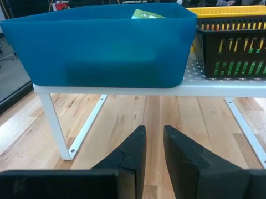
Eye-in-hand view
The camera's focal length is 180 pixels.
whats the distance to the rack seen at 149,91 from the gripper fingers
3.5 inches
